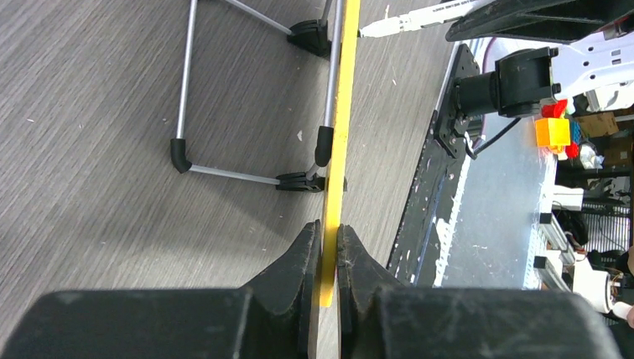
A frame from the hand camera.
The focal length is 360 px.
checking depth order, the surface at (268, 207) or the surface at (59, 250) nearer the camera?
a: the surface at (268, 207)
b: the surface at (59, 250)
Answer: b
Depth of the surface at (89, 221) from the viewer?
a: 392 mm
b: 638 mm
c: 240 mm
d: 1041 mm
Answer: c
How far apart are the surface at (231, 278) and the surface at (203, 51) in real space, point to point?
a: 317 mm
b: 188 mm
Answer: b
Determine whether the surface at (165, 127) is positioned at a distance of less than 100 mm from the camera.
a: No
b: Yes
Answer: a
